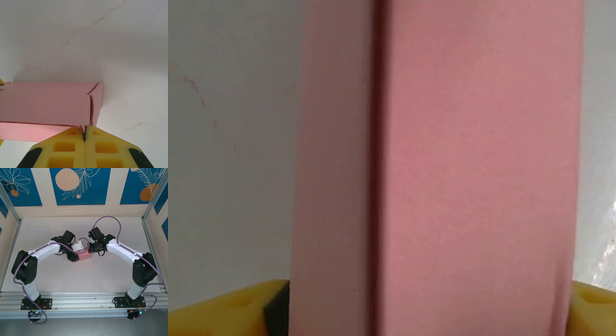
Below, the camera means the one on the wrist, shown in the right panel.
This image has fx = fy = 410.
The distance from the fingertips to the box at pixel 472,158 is 4.5 cm.
